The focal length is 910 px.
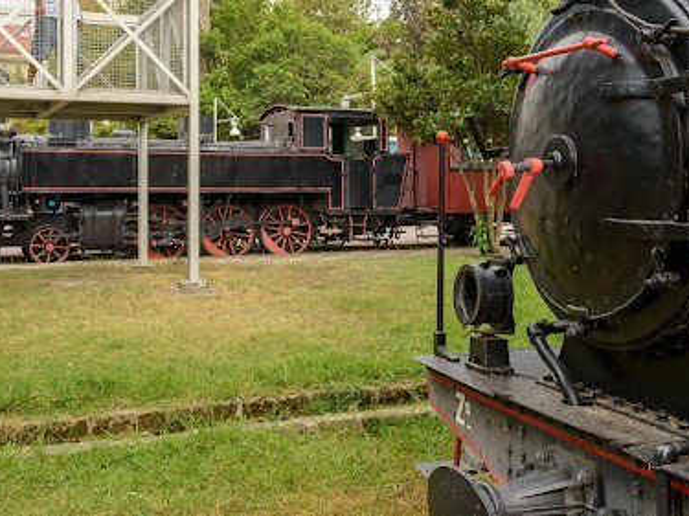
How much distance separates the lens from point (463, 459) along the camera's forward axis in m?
3.87

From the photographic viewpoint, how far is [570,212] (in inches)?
114

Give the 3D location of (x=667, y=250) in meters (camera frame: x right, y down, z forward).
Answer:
(0.89, -0.02, 2.48)

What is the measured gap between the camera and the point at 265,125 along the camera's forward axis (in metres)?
21.5

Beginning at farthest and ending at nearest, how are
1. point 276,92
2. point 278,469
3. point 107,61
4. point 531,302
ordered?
point 276,92, point 107,61, point 531,302, point 278,469

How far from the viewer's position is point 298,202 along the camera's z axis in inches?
782

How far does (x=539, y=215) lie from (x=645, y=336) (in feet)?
2.03

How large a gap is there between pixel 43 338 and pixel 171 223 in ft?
36.6

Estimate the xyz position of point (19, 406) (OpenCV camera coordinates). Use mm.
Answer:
(-1839, 842, 5229)

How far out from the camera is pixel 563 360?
3.33m

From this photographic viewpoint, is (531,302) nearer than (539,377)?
No

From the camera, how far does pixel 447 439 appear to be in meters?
4.84

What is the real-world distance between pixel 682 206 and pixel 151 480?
283cm

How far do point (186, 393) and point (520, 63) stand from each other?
3.25m

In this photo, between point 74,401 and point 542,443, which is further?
point 74,401

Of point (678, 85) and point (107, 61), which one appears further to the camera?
point (107, 61)

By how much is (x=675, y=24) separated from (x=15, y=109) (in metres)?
11.0

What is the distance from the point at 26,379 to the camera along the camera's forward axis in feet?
18.8

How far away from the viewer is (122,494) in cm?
406

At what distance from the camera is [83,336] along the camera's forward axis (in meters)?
7.49

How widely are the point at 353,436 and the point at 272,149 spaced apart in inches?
583

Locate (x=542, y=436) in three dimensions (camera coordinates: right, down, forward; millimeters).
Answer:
(615, 552, 2802)

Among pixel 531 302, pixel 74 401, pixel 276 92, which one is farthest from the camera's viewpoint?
pixel 276 92
